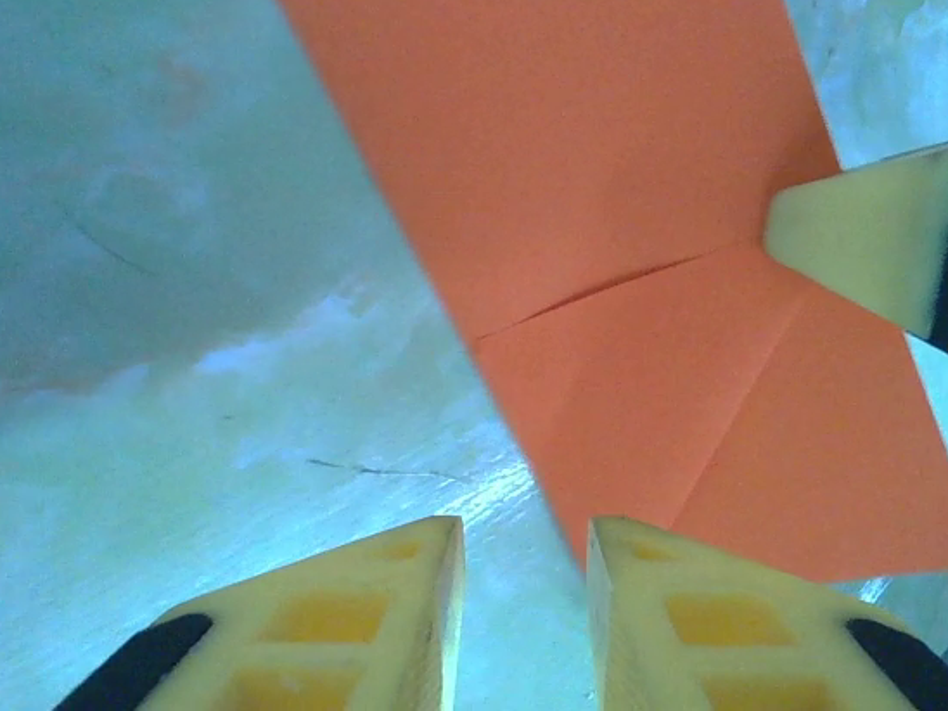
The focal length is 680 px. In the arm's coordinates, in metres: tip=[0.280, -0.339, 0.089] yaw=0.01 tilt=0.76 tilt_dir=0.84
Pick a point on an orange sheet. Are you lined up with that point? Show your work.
Orange sheet: at (561, 70)
Where the gripper would land if lowered vertically: (351, 426)
Offset right in the image ~ 0.037 m
Offset up in the image ~ 0.082 m
Image right, in the arm's axes = (cos(yaw), sin(yaw)) = (cos(0.01), sin(0.01)) = (1.000, 0.010)
Image up, in the arm's axes = (-sin(yaw), cos(yaw)) = (-0.010, 1.000)
Move = offset right * image right + offset up * image up = 0.037 * (1.000, 0.010) + 0.082 * (-0.010, 1.000) = (0.036, 0.082) m
New position = tip + move = (0.280, -0.339) + (0.036, 0.082) = (0.316, -0.257) m
Distance to move = sqrt(0.036**2 + 0.082**2) = 0.090 m
Lined up (within 0.02 m)? 0.090 >= 0.02, so no
